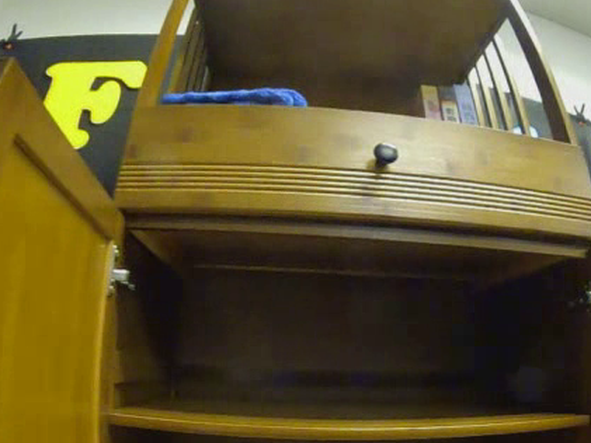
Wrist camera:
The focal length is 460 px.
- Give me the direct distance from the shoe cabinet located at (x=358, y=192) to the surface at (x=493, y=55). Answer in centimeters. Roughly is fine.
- 67 cm
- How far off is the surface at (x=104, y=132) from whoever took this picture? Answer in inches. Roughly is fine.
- 39 in
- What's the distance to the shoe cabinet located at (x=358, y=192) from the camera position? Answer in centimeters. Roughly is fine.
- 48 cm
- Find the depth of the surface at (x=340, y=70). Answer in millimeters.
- 991 mm
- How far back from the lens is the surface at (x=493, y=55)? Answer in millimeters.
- 874 mm
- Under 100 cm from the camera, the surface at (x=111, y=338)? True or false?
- True
